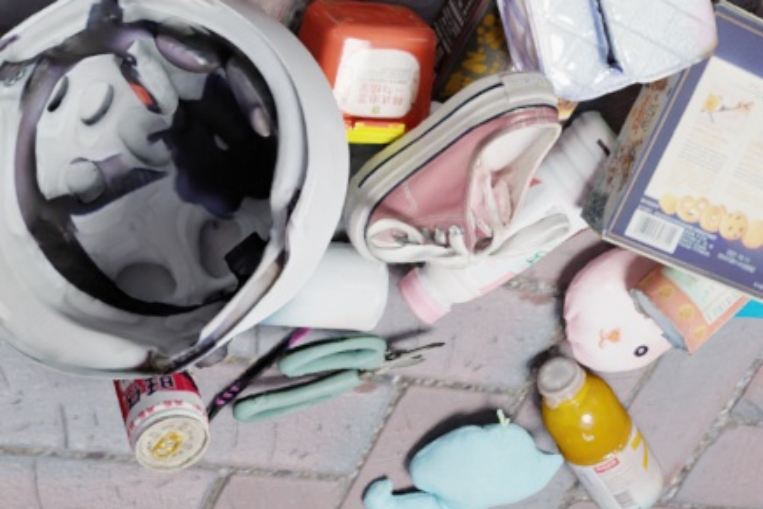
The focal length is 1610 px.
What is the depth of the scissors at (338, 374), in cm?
121.8
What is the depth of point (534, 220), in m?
1.144
